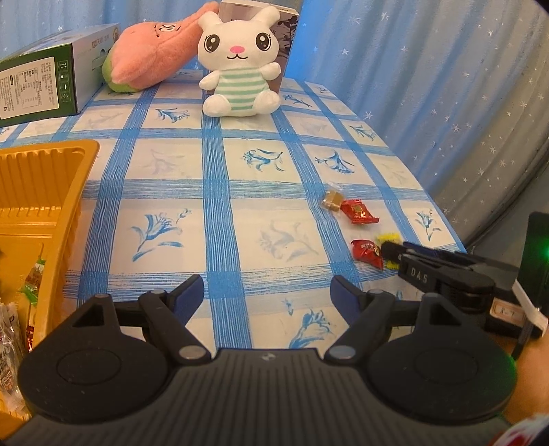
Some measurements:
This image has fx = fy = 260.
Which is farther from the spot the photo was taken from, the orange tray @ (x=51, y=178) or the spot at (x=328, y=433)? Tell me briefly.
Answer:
The farther one is the orange tray @ (x=51, y=178).
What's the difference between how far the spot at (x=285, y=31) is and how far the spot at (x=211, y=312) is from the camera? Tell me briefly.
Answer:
16.4 centimeters, approximately.
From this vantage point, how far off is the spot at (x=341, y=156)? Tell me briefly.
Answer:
It's 37.4 centimeters away.
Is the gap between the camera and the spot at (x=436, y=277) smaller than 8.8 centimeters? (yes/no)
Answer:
no
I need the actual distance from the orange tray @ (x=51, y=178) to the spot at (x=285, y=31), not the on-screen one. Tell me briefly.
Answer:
40.4 centimeters
